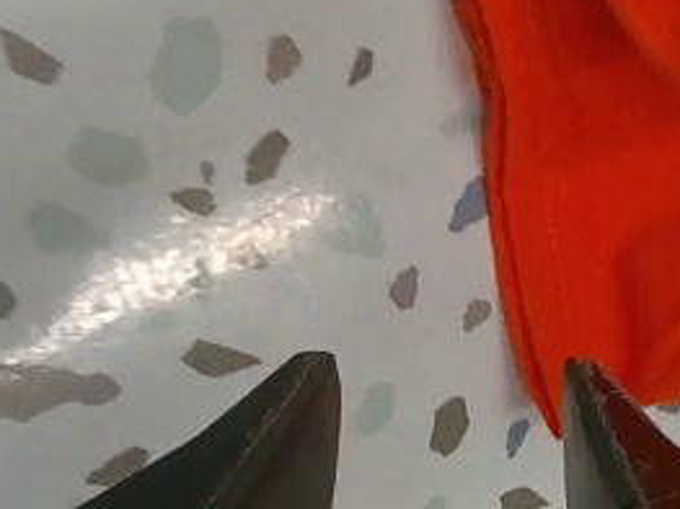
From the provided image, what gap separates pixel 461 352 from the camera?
0.27m

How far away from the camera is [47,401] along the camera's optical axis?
223 mm

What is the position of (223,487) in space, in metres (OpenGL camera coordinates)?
(-0.010, -0.021, -0.097)

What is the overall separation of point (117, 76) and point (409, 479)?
0.13 metres

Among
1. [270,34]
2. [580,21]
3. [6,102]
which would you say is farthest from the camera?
[580,21]

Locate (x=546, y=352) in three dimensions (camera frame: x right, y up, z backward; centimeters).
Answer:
(5.7, -2.7, -27.5)

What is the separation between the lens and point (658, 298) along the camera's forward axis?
280 mm

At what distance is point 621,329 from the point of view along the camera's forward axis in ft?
0.93

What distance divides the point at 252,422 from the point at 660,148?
19.2cm

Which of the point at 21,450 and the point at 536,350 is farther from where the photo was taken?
the point at 536,350

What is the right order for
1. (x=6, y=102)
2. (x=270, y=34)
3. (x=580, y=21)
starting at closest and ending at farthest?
(x=6, y=102)
(x=270, y=34)
(x=580, y=21)

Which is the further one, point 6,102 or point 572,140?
point 572,140

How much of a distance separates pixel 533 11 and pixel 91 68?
10.7 cm

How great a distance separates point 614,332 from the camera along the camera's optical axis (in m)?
0.28

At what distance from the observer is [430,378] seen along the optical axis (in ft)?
0.88

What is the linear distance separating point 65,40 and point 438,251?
104 millimetres

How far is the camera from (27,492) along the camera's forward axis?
22.4cm

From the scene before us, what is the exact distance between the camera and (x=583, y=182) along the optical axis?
0.883 feet

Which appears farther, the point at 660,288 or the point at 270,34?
the point at 660,288

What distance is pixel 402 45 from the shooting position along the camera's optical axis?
0.809ft

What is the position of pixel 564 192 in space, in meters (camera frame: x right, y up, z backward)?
(0.061, 0.017, -0.268)

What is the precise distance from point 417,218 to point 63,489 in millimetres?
102
